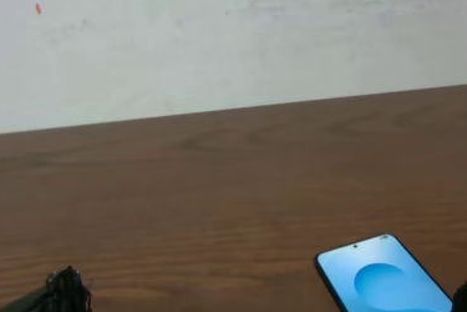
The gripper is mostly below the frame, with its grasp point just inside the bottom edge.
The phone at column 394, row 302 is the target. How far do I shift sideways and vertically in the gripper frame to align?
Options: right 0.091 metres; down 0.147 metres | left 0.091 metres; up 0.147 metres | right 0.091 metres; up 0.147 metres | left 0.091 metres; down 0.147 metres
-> right 0.091 metres; down 0.147 metres
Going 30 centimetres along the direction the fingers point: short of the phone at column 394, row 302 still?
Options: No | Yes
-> No
